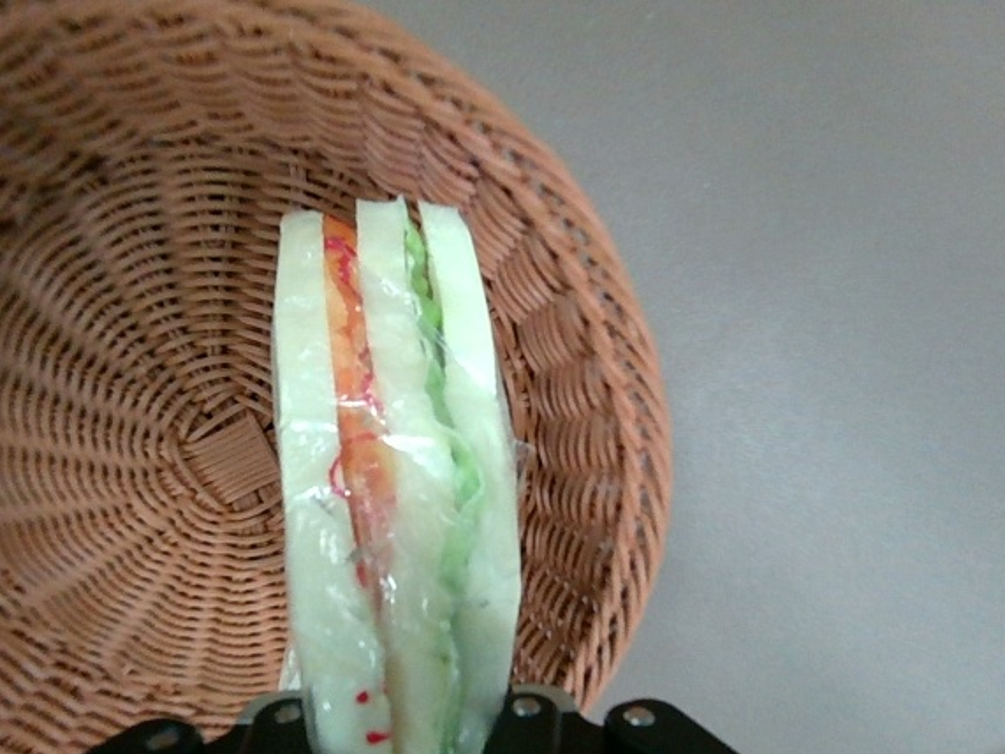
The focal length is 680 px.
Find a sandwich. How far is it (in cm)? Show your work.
Pixel: (395, 444)
Opposite edges: (286, 531), (516, 514)
Size in the image = √((516 - 286)² + (531 - 514)²) = 231 px
Real size ≈ 3.9 cm
Depth = focal length · real size / size in the image = 680 · 3.9 / 231 = 11.5 cm
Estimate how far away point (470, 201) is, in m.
0.208
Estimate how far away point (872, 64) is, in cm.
24.1
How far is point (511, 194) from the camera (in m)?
0.195
